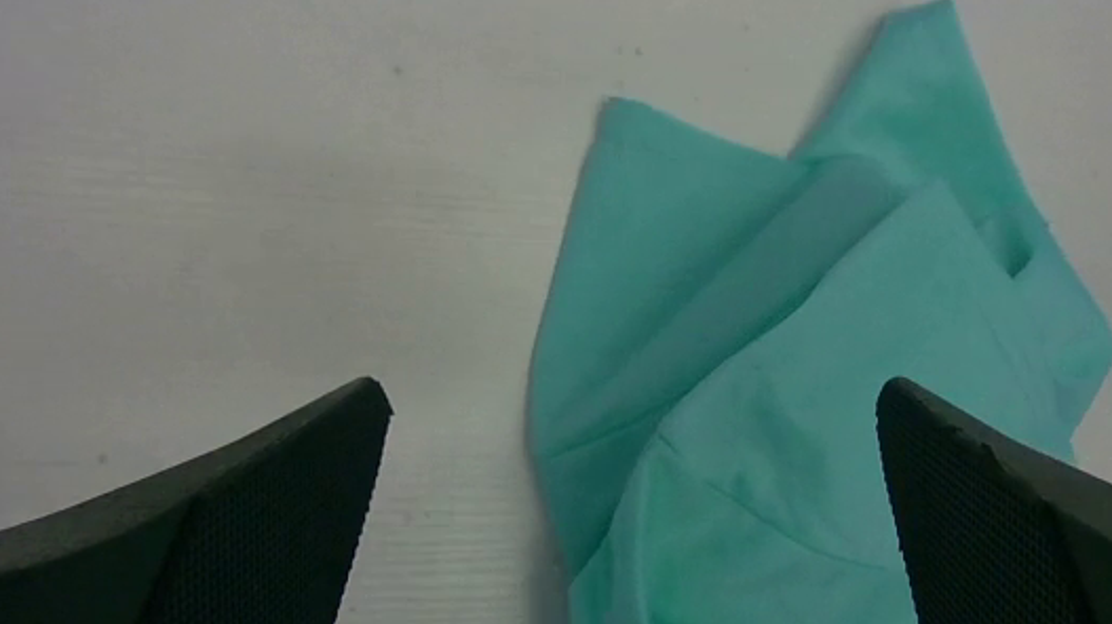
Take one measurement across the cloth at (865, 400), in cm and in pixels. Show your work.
Actual size ≈ 23.7 cm
Opposite edges: (531, 454), (1110, 362)
Size in pixels = √((1110 − 531)² + (454 − 362)²) = 586 px
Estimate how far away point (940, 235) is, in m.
0.293
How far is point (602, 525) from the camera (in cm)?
29.3
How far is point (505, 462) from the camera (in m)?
0.305
